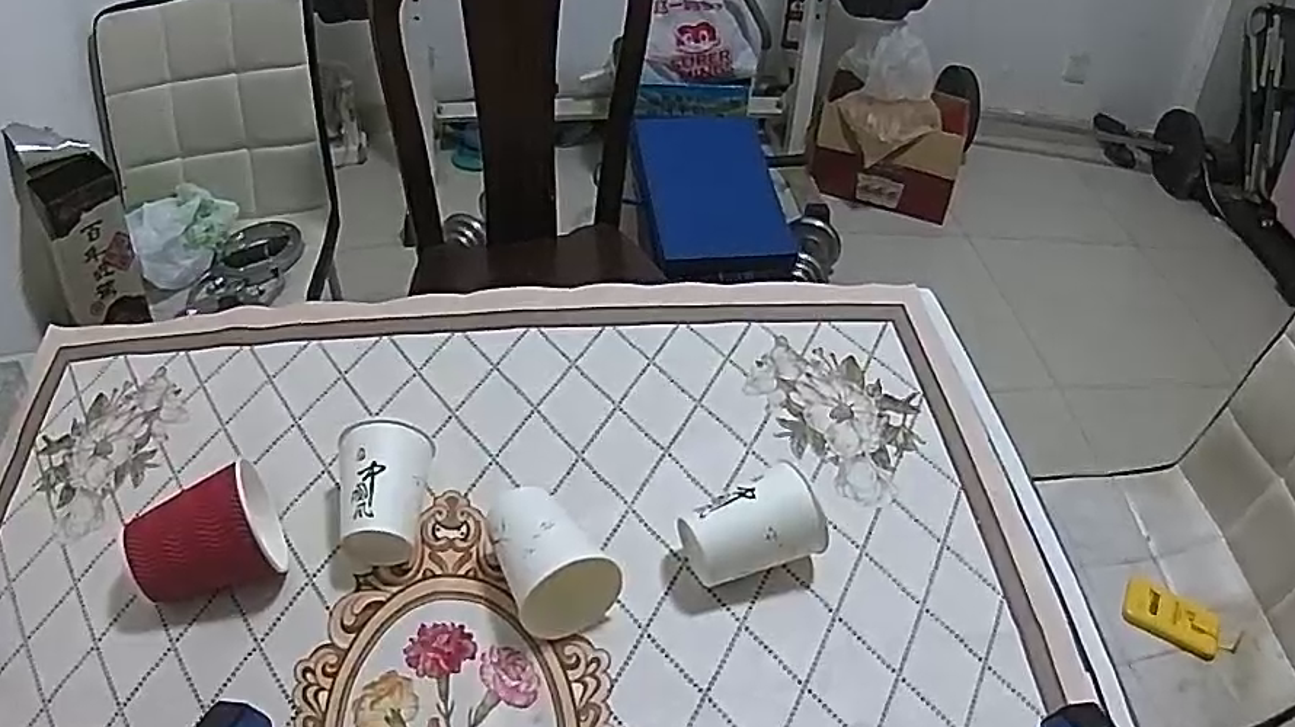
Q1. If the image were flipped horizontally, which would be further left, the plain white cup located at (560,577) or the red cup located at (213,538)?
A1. The plain white cup

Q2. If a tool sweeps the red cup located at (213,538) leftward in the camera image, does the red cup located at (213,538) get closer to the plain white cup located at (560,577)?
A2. No

